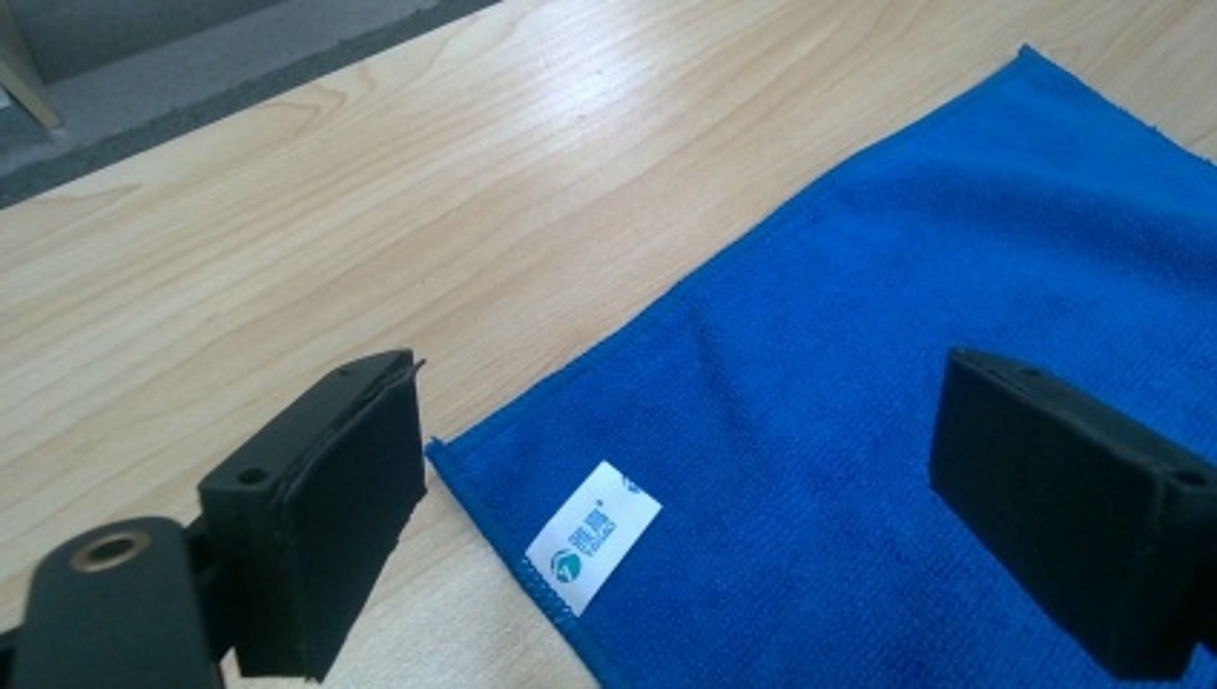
Measured across, the label at (x=581, y=546) comes to 2.1 centimeters.
The physical length of the label at (x=581, y=546) comes to roughly 3.3 centimeters.
